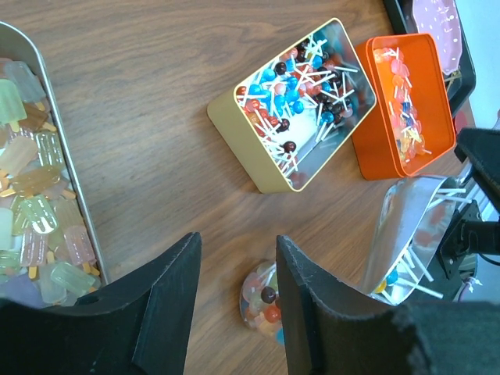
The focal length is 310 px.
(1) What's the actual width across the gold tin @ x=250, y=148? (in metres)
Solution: It's about 0.128 metres across.
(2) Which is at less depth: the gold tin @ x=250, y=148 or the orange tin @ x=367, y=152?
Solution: Going with the gold tin.
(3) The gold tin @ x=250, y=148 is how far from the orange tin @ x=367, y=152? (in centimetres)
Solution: The distance is about 20.3 centimetres.
